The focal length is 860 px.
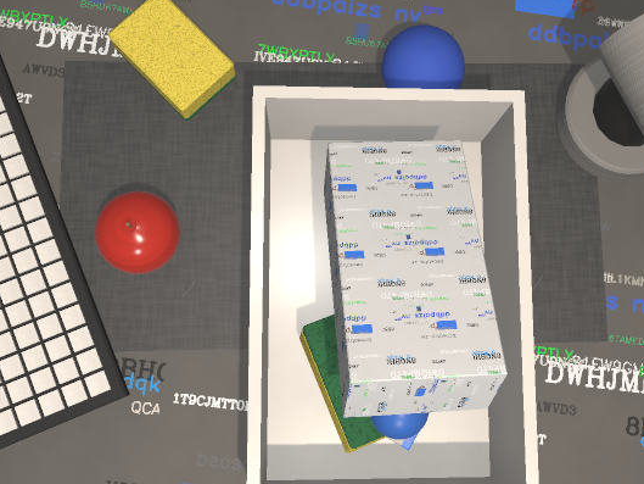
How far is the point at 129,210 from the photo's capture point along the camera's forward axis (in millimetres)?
672

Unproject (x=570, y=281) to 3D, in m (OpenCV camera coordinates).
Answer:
(0.214, 0.034, 0.732)

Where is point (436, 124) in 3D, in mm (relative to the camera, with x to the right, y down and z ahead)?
(93, -95, 691)

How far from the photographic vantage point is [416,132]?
28.09 inches

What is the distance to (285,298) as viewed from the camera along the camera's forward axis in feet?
2.37

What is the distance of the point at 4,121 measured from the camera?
0.72 meters

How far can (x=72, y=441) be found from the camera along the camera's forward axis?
27.76 inches

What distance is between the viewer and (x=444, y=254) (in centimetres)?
55.8

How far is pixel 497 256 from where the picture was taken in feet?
2.23

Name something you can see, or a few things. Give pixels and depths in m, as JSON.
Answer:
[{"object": "box", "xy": [409, 281], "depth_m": 0.547}, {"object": "sponge", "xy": [173, 55], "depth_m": 0.717}]

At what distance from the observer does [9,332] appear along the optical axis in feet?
2.29

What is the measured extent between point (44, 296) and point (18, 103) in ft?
0.55
